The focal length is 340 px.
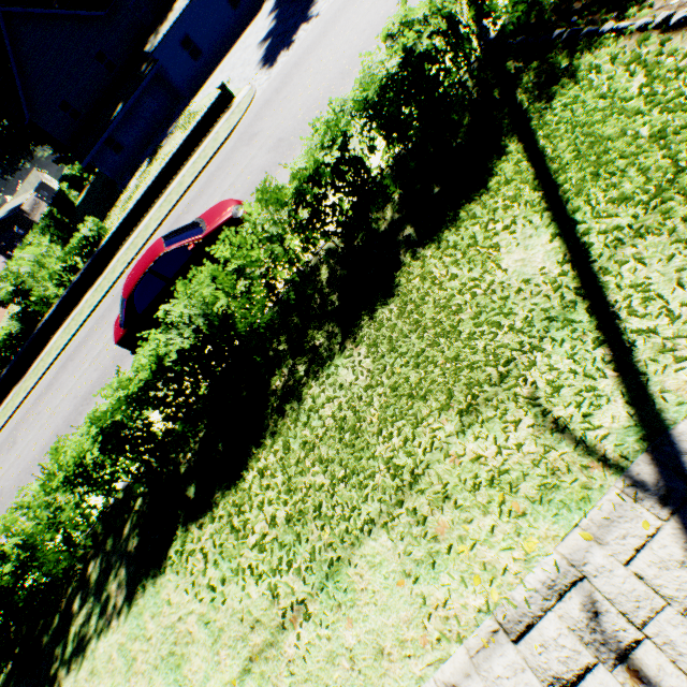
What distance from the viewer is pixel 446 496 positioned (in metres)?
3.72

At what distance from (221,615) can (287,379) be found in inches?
135

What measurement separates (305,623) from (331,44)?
55.0ft

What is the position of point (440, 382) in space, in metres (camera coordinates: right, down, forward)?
(1.21, 0.49, 4.29)

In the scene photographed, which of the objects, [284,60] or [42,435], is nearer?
[42,435]

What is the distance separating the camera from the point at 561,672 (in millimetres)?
2678

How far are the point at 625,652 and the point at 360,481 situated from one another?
8.68ft

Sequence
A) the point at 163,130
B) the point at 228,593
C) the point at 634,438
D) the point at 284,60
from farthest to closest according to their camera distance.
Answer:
1. the point at 163,130
2. the point at 284,60
3. the point at 228,593
4. the point at 634,438

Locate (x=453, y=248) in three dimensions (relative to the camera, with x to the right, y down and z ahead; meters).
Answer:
(1.65, -1.42, 5.15)

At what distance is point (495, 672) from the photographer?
290cm

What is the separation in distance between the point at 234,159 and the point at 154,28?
83.9 feet

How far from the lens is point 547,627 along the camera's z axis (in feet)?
9.29

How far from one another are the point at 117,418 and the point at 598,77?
353 inches

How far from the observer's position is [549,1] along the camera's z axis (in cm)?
608

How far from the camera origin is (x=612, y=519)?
9.46 ft

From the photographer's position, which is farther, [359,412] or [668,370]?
[359,412]

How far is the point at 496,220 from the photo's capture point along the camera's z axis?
4.84 metres

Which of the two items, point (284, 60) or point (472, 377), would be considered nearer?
point (472, 377)

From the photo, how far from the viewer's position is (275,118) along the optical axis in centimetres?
1280

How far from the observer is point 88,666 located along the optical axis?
5.86 metres

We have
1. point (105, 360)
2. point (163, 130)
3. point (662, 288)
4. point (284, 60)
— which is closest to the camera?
point (662, 288)

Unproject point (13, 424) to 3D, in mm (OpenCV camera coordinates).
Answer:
(-15285, 3753, 15906)

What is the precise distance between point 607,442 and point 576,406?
1.27 feet
